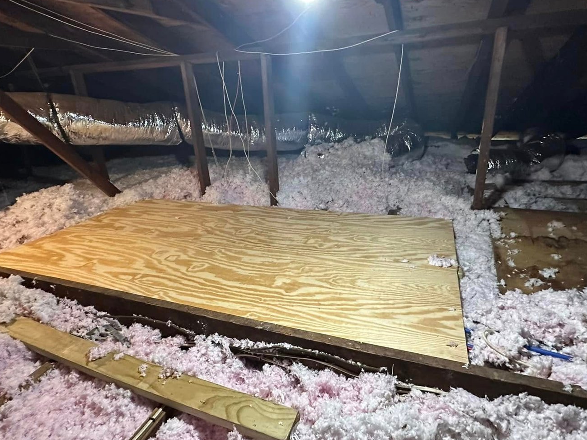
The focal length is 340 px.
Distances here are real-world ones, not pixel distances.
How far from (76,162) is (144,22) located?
1186 millimetres

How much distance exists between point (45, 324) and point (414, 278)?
1576 mm

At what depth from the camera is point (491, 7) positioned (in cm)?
182

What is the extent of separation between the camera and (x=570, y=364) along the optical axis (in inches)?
41.1

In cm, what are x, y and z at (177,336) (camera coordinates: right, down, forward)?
(-47, 47, 138)

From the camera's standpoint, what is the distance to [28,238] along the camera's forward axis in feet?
7.83

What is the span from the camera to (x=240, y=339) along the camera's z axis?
1.29 meters

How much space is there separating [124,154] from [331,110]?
267 centimetres

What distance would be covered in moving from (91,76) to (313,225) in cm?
310

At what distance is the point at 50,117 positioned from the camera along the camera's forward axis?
8.69 feet

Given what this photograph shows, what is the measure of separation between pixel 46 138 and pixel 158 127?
0.89m

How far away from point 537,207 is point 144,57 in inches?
127

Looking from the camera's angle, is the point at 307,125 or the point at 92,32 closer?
the point at 92,32

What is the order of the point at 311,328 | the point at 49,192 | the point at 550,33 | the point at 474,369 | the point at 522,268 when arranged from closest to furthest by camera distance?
the point at 474,369 < the point at 311,328 < the point at 522,268 < the point at 550,33 < the point at 49,192

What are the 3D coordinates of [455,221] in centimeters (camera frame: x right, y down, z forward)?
(100, 0, 209)

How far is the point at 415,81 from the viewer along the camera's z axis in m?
2.91

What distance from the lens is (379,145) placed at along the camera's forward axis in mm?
3040

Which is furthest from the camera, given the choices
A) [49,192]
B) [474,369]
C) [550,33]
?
[49,192]

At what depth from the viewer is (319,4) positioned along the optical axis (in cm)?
198

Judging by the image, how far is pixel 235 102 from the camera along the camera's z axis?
3480mm

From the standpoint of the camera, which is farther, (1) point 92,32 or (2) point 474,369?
(1) point 92,32

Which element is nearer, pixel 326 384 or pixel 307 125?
pixel 326 384

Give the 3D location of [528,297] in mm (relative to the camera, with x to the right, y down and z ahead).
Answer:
(939, 305, 1365)
